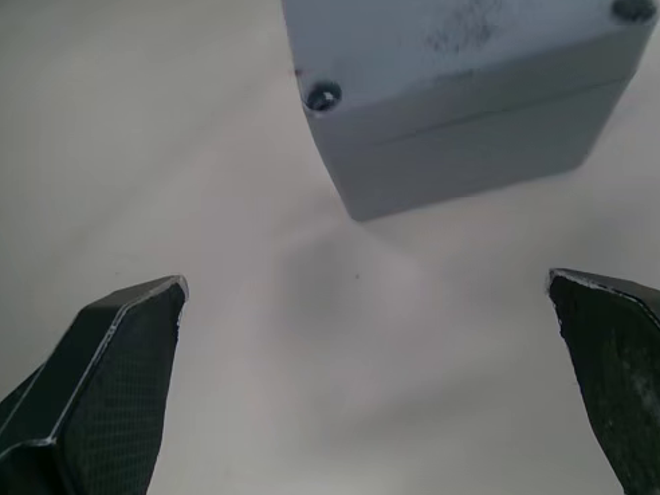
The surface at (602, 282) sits 8.7 centimetres from the camera.
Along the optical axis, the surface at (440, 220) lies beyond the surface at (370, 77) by 4.2 centimetres.
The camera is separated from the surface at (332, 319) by 15.0 centimetres.
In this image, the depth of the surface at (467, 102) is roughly 11.1 centimetres.
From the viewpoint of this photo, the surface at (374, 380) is 14.0 centimetres away.
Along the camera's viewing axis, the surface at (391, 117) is 11.2 centimetres out.
